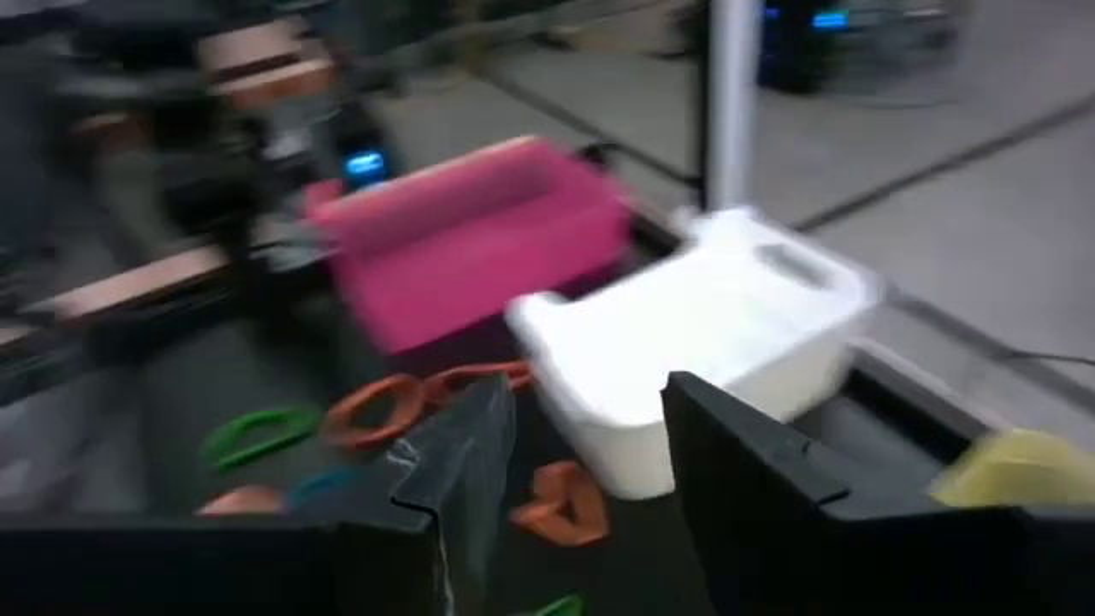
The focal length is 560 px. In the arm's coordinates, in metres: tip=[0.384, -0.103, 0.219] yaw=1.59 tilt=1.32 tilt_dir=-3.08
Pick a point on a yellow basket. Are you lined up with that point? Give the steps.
Yellow basket: pixel (1020, 469)
Where the gripper would land, going straight down: below the picture
Error right in the picture: about 0.191 m
Error up in the picture: about 0.090 m
Picture right, in the arm's axes = (cos(yaw), sin(yaw)) = (cos(1.59), sin(1.59)) = (-0.019, 1.000)
Picture up, in the arm's axes = (-sin(yaw), cos(yaw)) = (-1.000, -0.019)
Move = error right * picture right + error up * picture up = 0.191 * (-0.019, 1.000) + 0.090 * (-1.000, -0.019) = (-0.094, 0.189) m
Target = tip + move = (0.384, -0.103) + (-0.094, 0.189) = (0.290, 0.086) m
Distance to move = sqrt((-0.094)^2 + 0.189^2) = 0.211 m
Lined up (within 0.02 m)? 0.211 >= 0.02, so no
